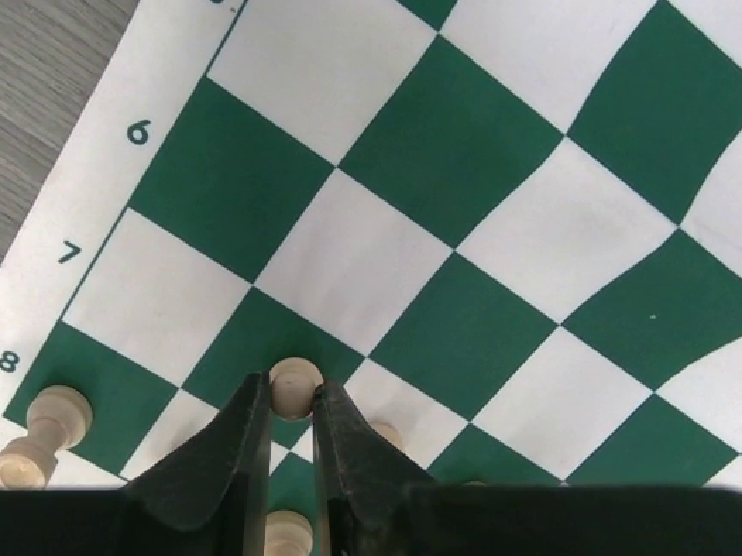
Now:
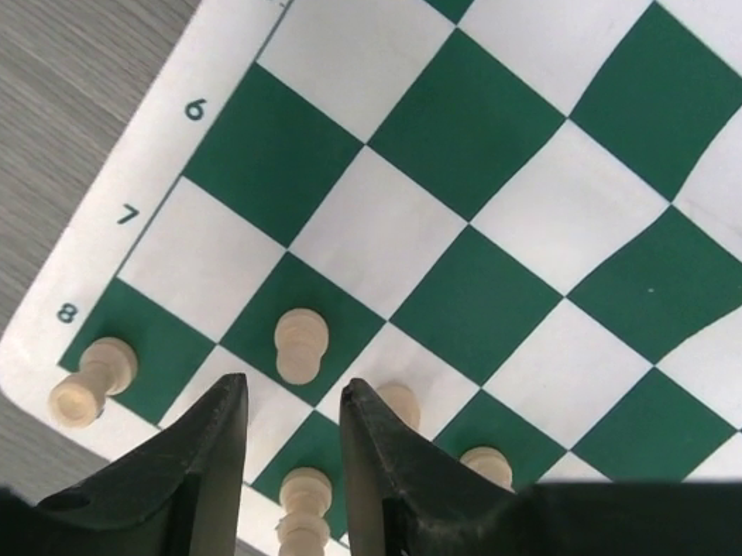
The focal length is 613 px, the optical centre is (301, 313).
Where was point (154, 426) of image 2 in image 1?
[117, 475]
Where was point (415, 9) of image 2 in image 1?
[390, 13]
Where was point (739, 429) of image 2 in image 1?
[741, 452]
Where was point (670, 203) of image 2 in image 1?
[677, 226]
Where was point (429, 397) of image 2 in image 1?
[414, 433]
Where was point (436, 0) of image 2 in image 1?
[414, 3]
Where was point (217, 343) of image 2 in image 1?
[180, 387]
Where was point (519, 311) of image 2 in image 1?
[510, 341]
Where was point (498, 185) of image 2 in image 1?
[486, 208]
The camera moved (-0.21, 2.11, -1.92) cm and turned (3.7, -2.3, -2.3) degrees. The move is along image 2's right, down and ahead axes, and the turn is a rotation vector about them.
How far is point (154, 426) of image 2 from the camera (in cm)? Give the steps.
Same point in image 1: (117, 475)
Lens distortion: small
Without the rotation = (117, 475) rotated by (-3.7, 2.3, 2.3) degrees = (133, 509)
Shift in y = 509 - 426 = 83 px
Pixels from centre = 509 - 313 = 196 px
Depth = (focal length * move down - pixels from centre * move ahead) / shift = (613 * 2.11 - 196 * (-1.92)) / 83 = (1293.43 - (-376.32)) / 83 = 1669.75 / 83 = 20.1 cm
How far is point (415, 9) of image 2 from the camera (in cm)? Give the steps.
Same point in image 1: (390, 13)
Lens distortion: small
Without the rotation = (390, 13) rotated by (-3.7, 2.3, 2.3) degrees = (423, 63)
Shift in y = 63 - 9 = 54 px
Pixels from centre = 63 - 313 = -250 px
Depth = (focal length * move down - pixels from centre * move ahead) / shift = (613 * 2.11 - (-250) * (-1.92)) / 54 = (1293.43 - 480) / 54 = 813.43 / 54 = 15.1 cm
